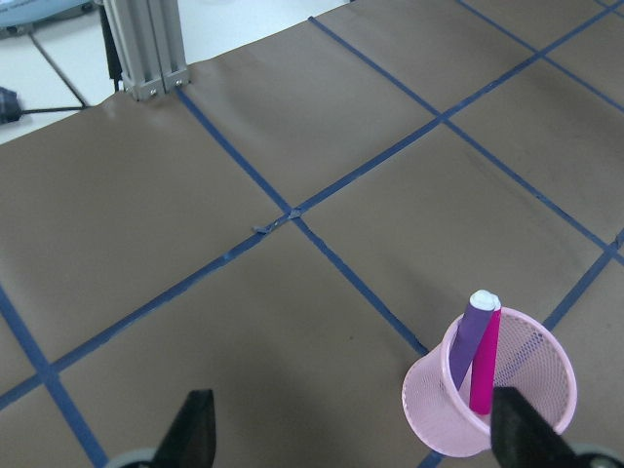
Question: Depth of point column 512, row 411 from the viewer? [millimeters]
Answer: 129mm

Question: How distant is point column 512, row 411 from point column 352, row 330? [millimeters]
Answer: 270mm

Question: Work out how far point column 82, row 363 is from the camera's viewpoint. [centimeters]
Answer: 35.1cm

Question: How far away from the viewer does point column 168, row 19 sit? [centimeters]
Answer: 44.8cm

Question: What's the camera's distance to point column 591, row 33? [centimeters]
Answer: 71.0cm

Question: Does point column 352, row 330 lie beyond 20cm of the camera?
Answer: Yes

